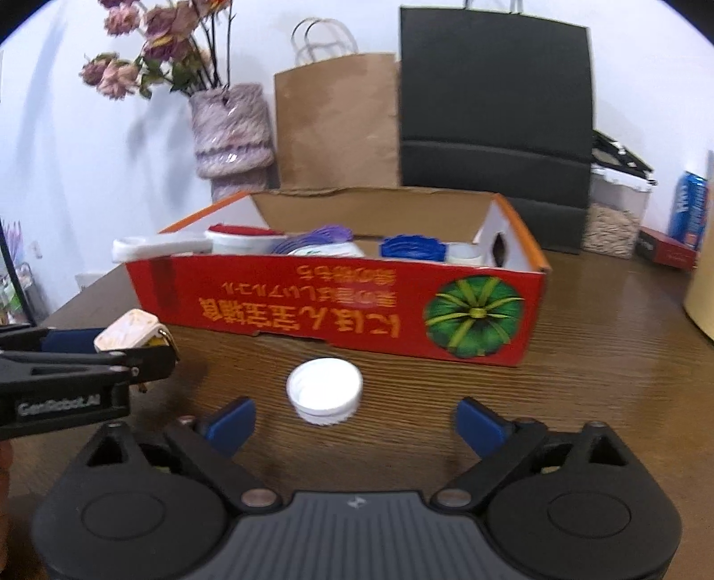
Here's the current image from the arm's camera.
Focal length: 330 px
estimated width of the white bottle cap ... 41 mm
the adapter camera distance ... 160 mm
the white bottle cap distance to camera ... 177 mm
